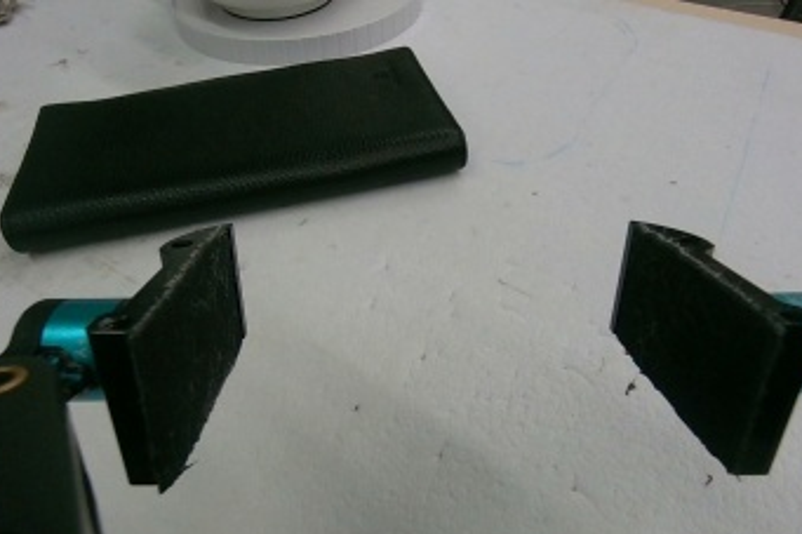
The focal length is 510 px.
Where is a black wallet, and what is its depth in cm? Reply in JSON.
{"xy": [210, 149], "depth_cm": 21.4}
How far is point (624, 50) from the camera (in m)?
0.29
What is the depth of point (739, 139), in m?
0.23
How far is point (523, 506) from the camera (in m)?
0.14
